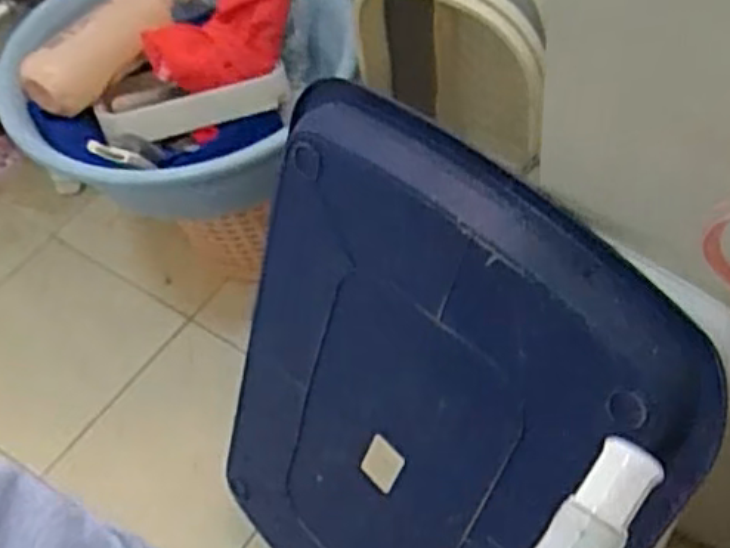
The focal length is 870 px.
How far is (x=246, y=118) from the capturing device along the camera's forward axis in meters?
1.278

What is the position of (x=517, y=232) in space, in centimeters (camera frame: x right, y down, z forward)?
(12.9, -3.5, 72.4)

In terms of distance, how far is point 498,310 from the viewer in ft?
2.439

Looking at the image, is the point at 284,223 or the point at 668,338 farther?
the point at 284,223

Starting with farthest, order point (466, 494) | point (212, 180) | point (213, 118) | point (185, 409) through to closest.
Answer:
point (185, 409)
point (213, 118)
point (212, 180)
point (466, 494)

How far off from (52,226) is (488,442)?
122.8cm

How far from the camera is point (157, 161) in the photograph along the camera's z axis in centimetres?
118.2

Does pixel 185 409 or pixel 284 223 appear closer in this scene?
pixel 284 223

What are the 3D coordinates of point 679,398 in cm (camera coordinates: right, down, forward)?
(25.2, 10.0, 66.7)

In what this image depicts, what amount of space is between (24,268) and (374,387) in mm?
1054

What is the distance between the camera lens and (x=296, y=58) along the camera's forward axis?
146.2cm

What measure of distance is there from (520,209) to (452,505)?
0.320 m

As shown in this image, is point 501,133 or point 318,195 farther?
point 501,133

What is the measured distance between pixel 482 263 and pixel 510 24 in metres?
0.371

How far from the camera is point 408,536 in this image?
915mm

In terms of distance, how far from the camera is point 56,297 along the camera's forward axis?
166.3 centimetres

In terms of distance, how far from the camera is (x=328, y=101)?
0.846 meters

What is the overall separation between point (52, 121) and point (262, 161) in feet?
1.209

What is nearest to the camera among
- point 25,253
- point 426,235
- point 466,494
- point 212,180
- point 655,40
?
point 655,40

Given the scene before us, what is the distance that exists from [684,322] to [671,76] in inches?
7.85

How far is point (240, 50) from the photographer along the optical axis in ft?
4.239

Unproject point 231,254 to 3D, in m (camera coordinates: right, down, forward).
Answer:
(-0.224, -0.031, 1.534)

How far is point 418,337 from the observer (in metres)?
0.820
